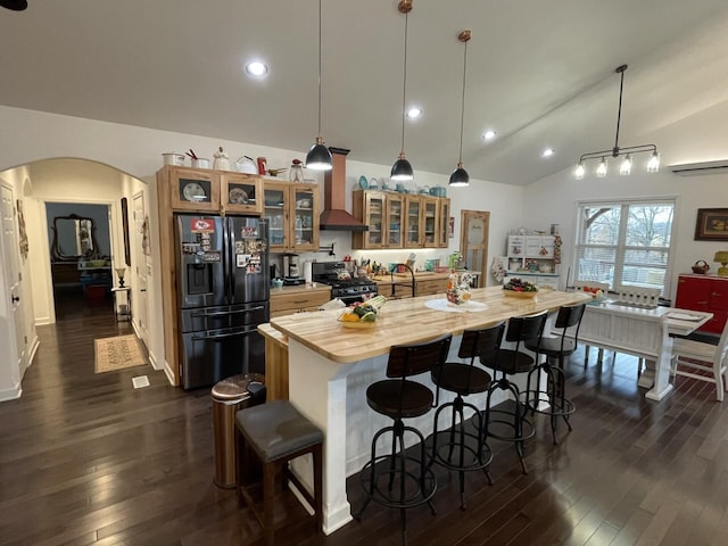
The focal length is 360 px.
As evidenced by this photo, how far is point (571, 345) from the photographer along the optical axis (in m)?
3.06

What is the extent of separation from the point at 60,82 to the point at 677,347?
243 inches

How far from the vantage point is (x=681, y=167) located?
5.73 metres

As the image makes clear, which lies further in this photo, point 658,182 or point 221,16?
point 658,182

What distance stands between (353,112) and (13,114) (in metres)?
3.04

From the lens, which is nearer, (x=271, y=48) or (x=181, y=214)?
(x=271, y=48)

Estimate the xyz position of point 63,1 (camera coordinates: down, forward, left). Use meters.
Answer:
(-1.73, 2.31, 1.92)

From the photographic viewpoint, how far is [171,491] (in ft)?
7.34

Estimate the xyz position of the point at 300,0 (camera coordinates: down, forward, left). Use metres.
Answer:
(-1.93, 2.57, 0.45)

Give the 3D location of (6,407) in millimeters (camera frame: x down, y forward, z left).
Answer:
(1184, 3191, 3143)

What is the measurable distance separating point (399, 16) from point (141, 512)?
3.79 m

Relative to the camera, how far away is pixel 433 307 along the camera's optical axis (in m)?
2.80

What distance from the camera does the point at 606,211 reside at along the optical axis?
22.4 ft

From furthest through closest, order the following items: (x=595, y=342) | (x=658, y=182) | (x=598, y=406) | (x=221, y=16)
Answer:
(x=658, y=182) > (x=595, y=342) > (x=598, y=406) > (x=221, y=16)

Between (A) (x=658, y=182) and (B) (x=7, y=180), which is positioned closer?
(B) (x=7, y=180)

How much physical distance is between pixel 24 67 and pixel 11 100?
1.48 feet

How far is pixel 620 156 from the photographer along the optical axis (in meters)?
6.47

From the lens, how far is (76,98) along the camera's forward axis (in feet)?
10.2

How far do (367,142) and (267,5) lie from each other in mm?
2404

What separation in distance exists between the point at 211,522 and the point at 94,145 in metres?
3.40

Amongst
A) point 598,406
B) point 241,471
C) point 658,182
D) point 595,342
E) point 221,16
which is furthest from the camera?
point 658,182

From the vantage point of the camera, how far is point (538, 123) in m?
5.22

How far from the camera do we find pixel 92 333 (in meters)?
5.48
